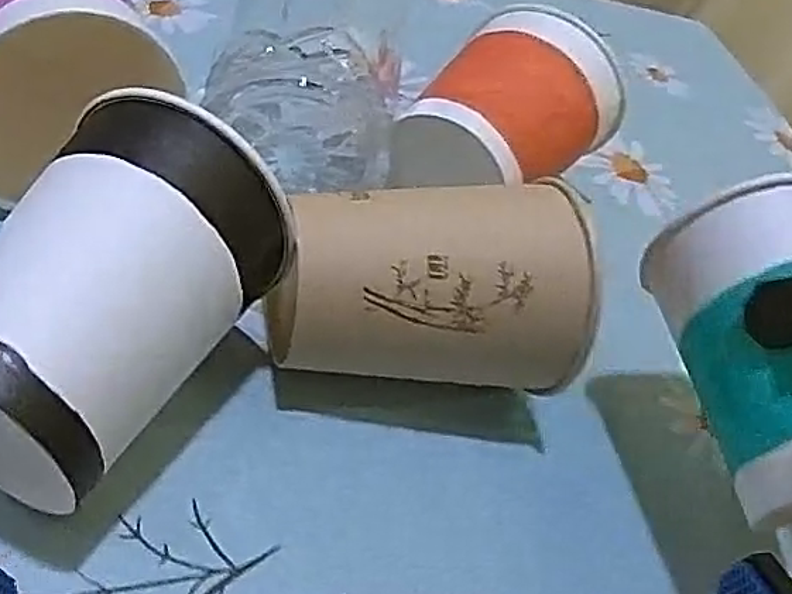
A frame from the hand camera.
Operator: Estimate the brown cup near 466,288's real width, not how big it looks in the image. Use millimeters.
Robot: 56 mm
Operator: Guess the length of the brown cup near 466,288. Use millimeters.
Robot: 92 mm
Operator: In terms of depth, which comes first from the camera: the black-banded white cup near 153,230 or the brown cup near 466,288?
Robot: The black-banded white cup
